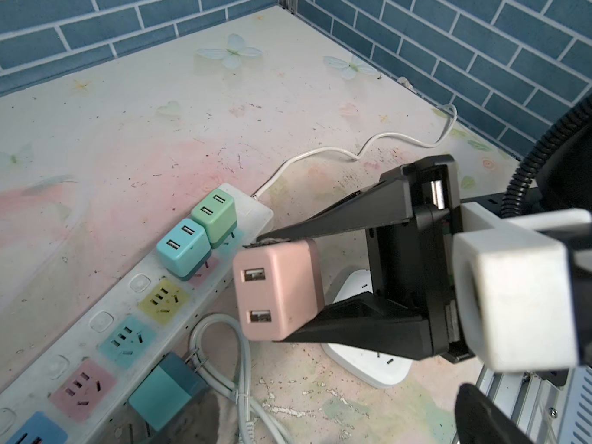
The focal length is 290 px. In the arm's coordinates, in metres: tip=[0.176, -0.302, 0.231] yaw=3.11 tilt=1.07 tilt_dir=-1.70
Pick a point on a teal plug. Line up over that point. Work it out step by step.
Teal plug: pixel (182, 249)
Where the gripper would land: (286, 428)
Gap right in the picture ≈ -0.112 m
Gap up in the picture ≈ 0.128 m
Picture right, in the arm's axes = (cos(yaw), sin(yaw)) = (cos(3.11), sin(3.11)) = (-1.000, 0.032)
Picture up, in the arm's axes = (-sin(yaw), cos(yaw)) = (-0.032, -1.000)
Move = gap right × picture right + gap up × picture up = -0.112 × (-1.000, 0.032) + 0.128 × (-0.032, -1.000) = (0.108, -0.132) m
Goal = tip + move = (0.176, -0.302) + (0.108, -0.132) = (0.284, -0.434) m
Length of the move = √(0.108² + (-0.132)²) = 0.171 m
Already lined up (within 0.02 m)? 0.171 ≥ 0.02, so no
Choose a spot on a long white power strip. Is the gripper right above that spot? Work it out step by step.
Long white power strip: pixel (78, 354)
Where the gripper would land: (286, 428)
Gap right in the picture ≈ -0.188 m
Gap up in the picture ≈ 0.050 m
Picture right, in the arm's axes = (cos(yaw), sin(yaw)) = (cos(3.11), sin(3.11)) = (-1.000, 0.032)
Picture up, in the arm's axes = (-sin(yaw), cos(yaw)) = (-0.032, -1.000)
Move = gap right × picture right + gap up × picture up = -0.188 × (-1.000, 0.032) + 0.050 × (-0.032, -1.000) = (0.186, -0.056) m
Goal = tip + move = (0.176, -0.302) + (0.186, -0.056) = (0.362, -0.358) m
Length of the move = √(0.186² + (-0.056)²) = 0.194 m
Lined up (within 0.02 m)? 0.194 ≥ 0.02, so no
